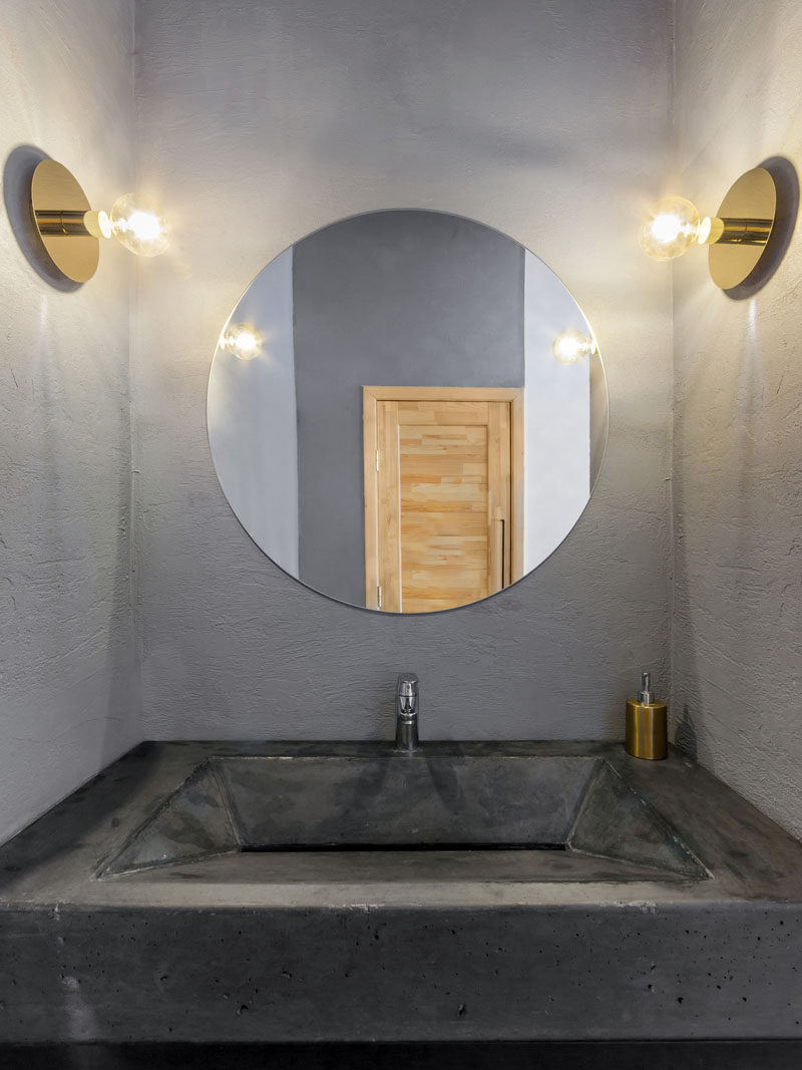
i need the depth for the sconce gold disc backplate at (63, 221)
about 3.5 feet

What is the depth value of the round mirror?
about 4.2 feet

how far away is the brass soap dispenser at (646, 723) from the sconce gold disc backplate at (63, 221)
about 3.7 feet

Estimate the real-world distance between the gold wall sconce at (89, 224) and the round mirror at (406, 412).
about 1.8 feet

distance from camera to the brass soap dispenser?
about 4.0 feet

